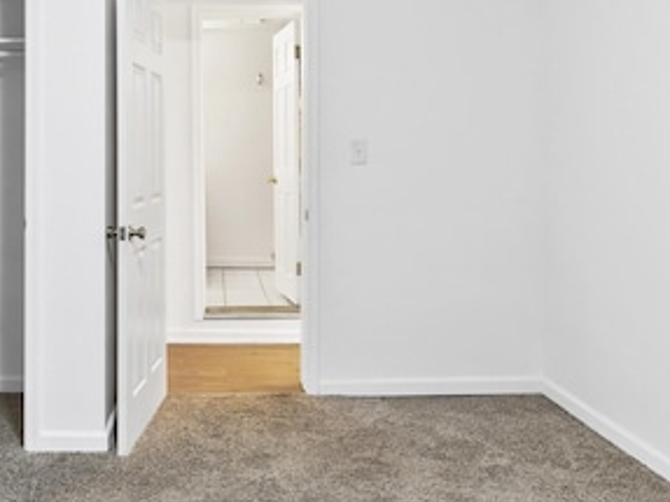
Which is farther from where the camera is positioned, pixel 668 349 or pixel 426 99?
pixel 426 99

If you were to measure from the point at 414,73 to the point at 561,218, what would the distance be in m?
0.96

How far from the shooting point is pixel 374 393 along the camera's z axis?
13.5 ft

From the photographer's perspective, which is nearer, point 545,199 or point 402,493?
point 402,493

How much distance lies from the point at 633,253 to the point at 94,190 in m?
2.10

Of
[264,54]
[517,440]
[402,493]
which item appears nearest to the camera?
[402,493]

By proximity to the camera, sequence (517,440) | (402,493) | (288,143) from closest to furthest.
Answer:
(402,493) → (517,440) → (288,143)

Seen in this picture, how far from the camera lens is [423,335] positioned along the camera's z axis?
4150 millimetres

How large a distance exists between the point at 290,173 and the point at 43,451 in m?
3.01

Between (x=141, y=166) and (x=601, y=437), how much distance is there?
218 centimetres

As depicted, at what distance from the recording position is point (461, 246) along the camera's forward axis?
413 centimetres

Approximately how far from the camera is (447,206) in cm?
410

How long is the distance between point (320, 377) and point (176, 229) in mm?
1488

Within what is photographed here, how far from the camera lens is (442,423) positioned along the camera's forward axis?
3698mm

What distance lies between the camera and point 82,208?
3077mm

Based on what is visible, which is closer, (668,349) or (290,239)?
(668,349)

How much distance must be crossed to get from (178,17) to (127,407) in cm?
259

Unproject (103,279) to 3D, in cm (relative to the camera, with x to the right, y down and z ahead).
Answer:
(-90, 11, 311)

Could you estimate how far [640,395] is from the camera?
3345mm

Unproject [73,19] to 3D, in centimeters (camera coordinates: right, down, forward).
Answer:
(-101, -90, 299)

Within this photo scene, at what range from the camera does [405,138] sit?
404 centimetres

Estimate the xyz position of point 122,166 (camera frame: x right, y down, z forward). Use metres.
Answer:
(-0.82, -0.32, 3.04)

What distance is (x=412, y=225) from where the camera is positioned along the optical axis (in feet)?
13.4
